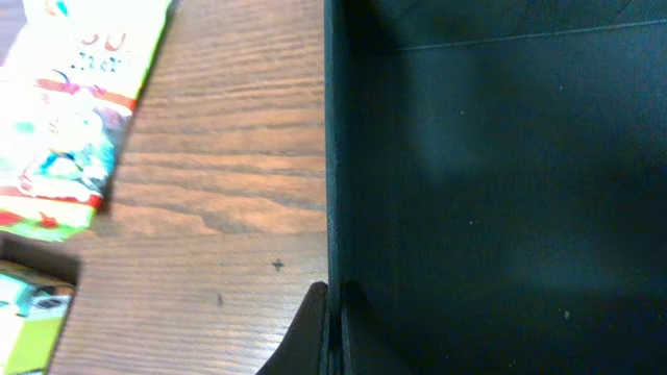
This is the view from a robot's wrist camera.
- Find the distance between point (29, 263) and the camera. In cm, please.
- The depth is 22.5 cm.
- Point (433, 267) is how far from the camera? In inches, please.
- Roughly 6.0 in from the viewpoint.
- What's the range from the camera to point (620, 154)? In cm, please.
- 14.6 cm, roughly.
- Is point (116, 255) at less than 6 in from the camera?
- no
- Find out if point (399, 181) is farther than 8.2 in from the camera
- no
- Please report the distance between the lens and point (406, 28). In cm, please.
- Around 16.2 cm.
